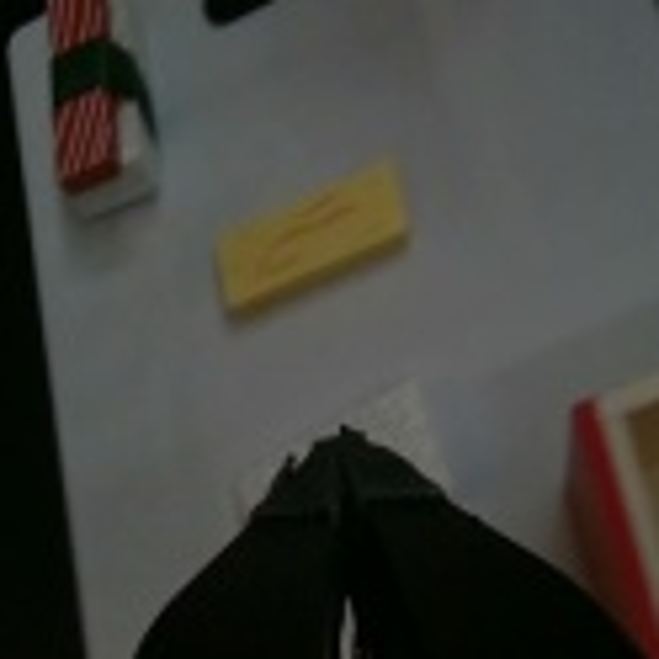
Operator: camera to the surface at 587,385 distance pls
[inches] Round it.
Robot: 12 inches
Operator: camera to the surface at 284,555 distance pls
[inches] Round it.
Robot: 4 inches
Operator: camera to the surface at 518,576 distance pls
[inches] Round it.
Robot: 4 inches
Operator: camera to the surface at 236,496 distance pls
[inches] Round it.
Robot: 13 inches
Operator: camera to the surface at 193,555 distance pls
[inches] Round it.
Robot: 13 inches
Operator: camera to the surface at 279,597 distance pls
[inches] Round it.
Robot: 4 inches
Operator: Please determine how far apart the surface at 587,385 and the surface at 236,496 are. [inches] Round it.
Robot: 5 inches
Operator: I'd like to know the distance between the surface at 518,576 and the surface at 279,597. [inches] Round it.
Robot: 1 inch
